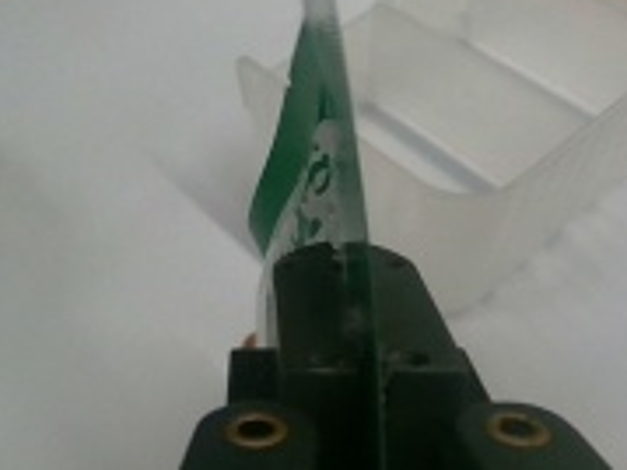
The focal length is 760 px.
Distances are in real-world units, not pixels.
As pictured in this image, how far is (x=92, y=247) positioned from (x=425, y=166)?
17.1cm

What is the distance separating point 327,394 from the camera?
8.1cm

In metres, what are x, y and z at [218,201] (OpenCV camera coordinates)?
(-0.048, -0.017, 0.383)

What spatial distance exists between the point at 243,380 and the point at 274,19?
16.20 inches

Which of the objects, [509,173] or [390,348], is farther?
[509,173]

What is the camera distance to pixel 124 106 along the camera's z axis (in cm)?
42.8

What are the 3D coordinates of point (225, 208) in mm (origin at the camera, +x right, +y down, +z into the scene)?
(-44, -13, 380)

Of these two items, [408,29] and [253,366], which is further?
[408,29]

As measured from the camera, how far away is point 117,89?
437 millimetres

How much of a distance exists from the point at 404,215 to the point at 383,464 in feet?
0.707

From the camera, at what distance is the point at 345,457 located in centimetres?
8.1

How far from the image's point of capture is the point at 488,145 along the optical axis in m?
0.376

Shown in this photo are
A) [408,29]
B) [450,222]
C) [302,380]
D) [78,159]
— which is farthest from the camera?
[78,159]

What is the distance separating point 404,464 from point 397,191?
20.5 centimetres

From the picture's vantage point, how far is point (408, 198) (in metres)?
0.278

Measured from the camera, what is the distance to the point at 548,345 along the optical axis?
32.7 centimetres

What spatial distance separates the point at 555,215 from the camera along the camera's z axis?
0.335 meters
